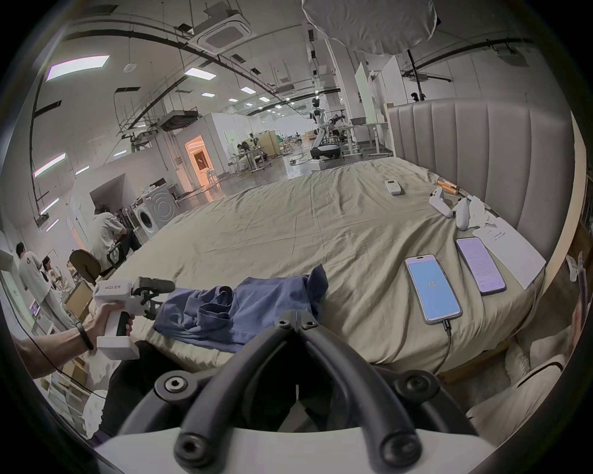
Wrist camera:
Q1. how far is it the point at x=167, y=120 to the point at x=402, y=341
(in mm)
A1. about 8147 mm

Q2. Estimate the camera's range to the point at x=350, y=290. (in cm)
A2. about 30.9 cm

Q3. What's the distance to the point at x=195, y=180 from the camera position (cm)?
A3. about 690.0 cm

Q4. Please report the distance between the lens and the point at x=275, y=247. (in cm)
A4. about 49.7 cm

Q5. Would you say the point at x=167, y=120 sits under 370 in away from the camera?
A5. yes

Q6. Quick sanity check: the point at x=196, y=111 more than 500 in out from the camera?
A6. no

